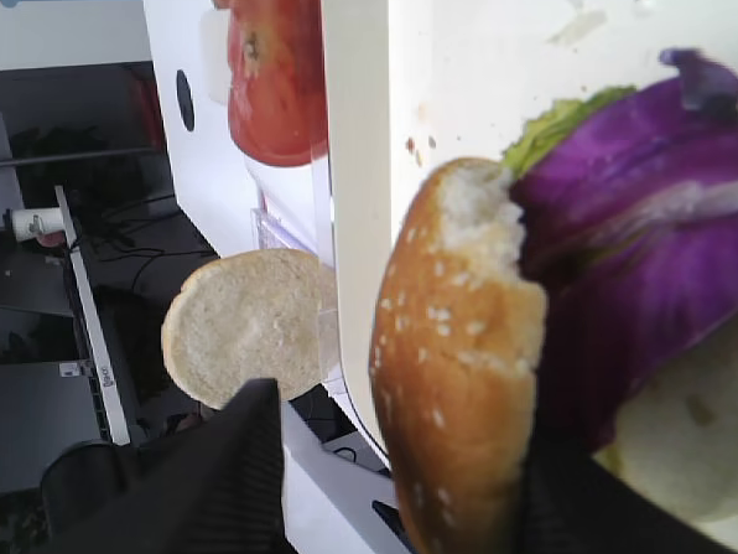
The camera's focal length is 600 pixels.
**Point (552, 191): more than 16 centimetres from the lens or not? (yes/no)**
No

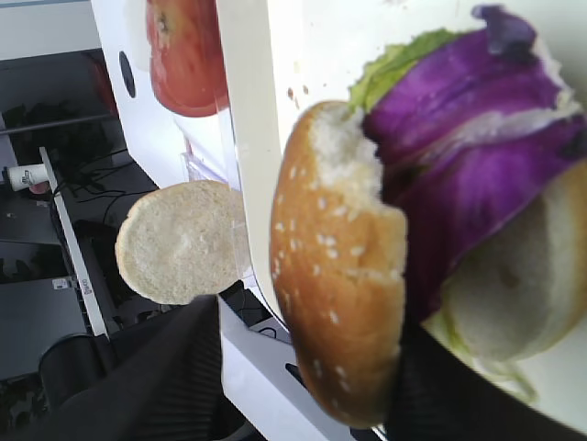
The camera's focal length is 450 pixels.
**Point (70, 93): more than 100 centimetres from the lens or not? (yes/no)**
Yes

